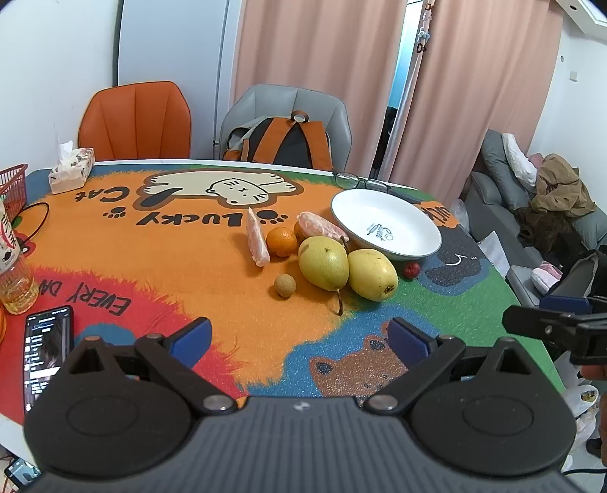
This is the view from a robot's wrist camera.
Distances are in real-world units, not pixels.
### how far apart the point at column 313, row 105 and the point at column 352, row 289
32.3 inches.

### Which one is more in the foreground, the point at column 254, row 63 or the point at column 140, row 261?
The point at column 140, row 261.

### I need the actual distance from the point at column 297, row 40 to the point at column 140, row 261, not the on-screen one.
60.4 inches.

